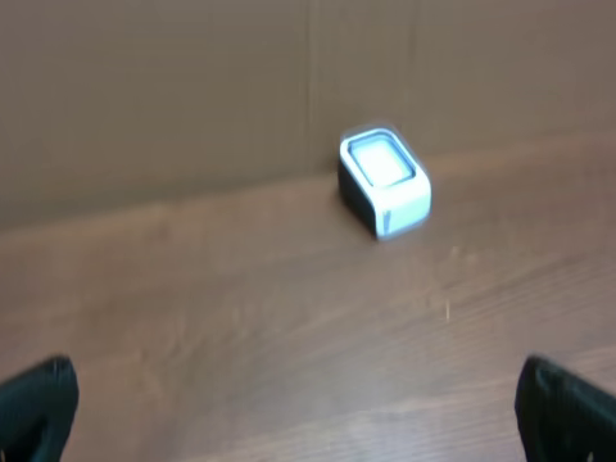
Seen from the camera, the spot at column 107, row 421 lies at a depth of 0.396 metres.
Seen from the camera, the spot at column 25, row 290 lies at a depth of 0.516 metres.
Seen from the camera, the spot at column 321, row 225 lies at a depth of 0.588 metres.
